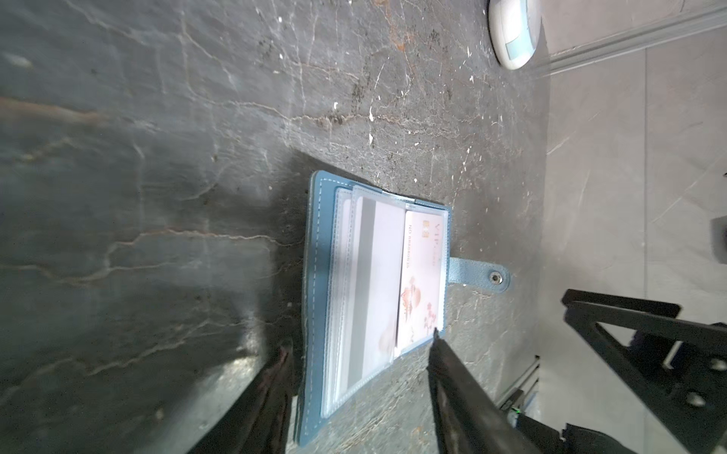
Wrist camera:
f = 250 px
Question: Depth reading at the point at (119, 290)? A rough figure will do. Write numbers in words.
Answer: Eight centimetres.

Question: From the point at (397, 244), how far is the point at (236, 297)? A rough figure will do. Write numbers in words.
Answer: Nine centimetres.

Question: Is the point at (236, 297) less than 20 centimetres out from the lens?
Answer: Yes.

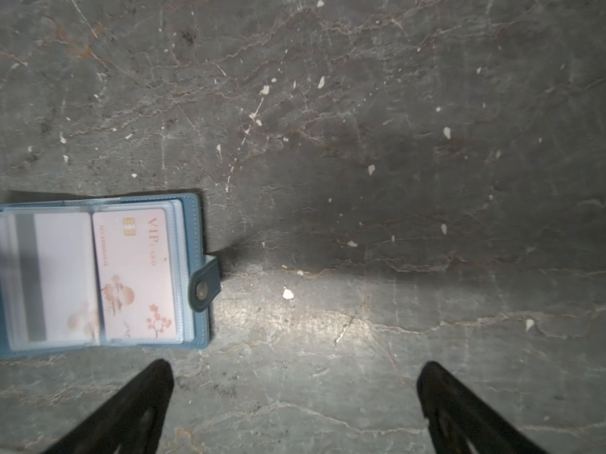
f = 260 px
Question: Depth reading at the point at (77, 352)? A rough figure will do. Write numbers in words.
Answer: Twenty centimetres.

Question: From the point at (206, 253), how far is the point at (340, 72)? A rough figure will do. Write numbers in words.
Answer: Fifteen centimetres.

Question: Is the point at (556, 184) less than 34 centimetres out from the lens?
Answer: Yes.

